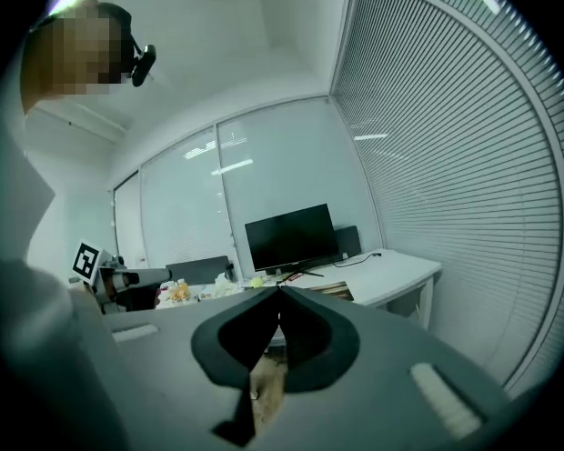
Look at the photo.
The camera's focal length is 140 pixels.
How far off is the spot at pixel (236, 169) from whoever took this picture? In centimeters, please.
~116.0 centimeters
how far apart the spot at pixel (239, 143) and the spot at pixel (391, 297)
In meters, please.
~1.570 meters
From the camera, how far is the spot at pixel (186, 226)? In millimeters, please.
~1218 millimeters
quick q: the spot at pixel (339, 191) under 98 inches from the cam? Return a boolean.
True
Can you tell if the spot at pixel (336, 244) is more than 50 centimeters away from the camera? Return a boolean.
True
